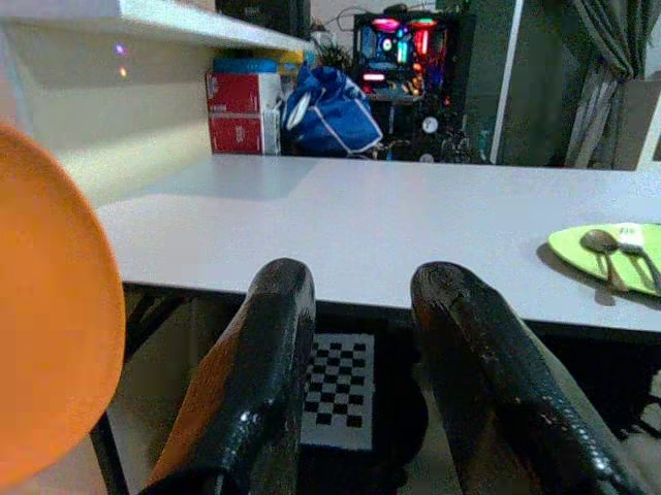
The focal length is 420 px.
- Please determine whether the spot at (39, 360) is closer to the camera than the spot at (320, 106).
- yes
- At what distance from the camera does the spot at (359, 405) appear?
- about 0.88 m
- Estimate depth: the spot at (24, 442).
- about 0.26 m
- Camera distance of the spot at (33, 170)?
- about 0.27 m
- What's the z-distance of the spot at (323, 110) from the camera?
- about 1.10 m
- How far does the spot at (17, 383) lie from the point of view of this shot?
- about 0.27 m
